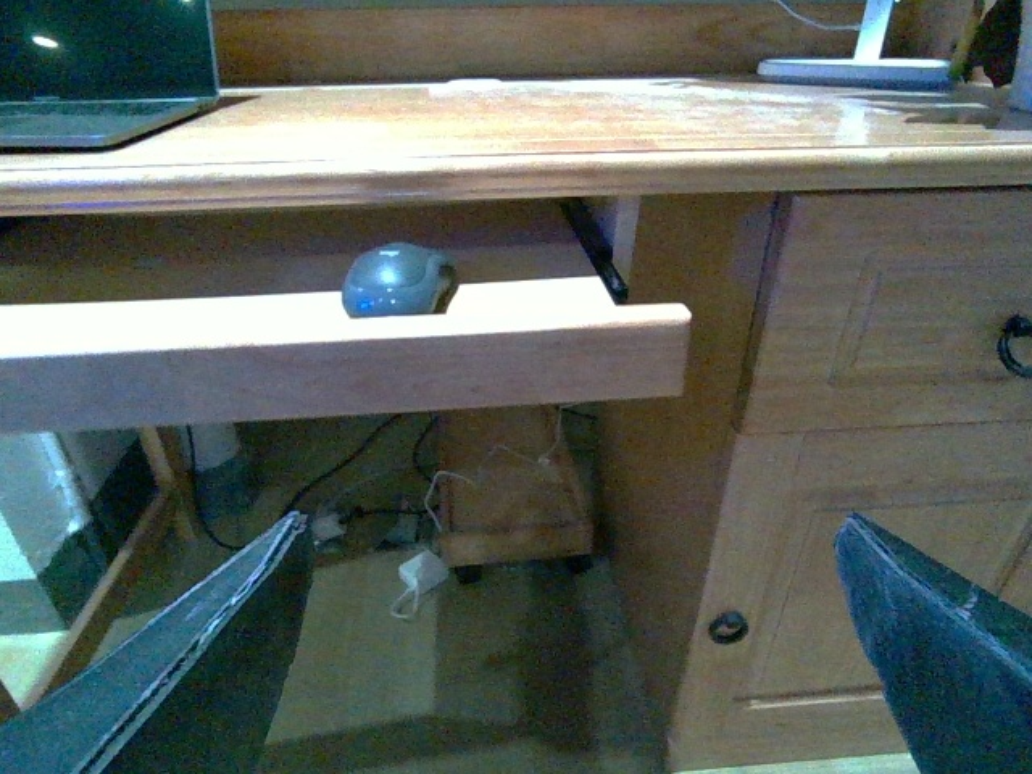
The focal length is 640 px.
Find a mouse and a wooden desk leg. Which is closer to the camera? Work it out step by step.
Mouse: pixel (399, 278), depth ≈ 33.3 cm
Wooden desk leg: pixel (163, 447), depth ≈ 110.7 cm
Depths: 33.3 < 110.7
Closer to the camera: mouse
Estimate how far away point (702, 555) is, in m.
0.64
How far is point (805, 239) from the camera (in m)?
0.45
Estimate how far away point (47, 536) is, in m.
0.90
